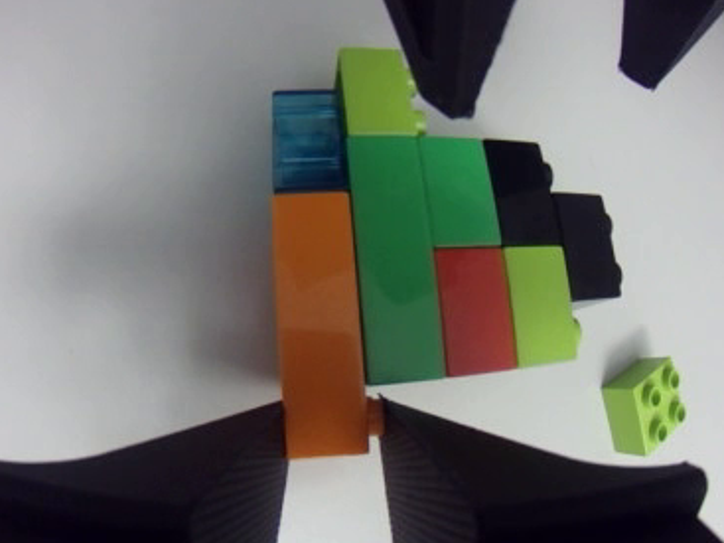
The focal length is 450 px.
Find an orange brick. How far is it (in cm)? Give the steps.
Location: (312, 243)
Endpoints: (309, 194), (328, 454)
Size in the image = sqrt((328 - 309)**2 + (454 - 194)**2) = 261 px
True size ~ 6.2 cm
Depth = focal length * true size / size in the image = 450 * 6.2 / 261 = 10.7 cm
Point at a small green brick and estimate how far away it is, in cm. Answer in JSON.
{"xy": [646, 407], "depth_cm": 14.3}
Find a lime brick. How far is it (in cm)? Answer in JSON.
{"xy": [373, 77], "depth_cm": 11.7}
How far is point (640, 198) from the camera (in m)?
0.186
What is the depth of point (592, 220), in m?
0.114
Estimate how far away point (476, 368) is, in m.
0.103
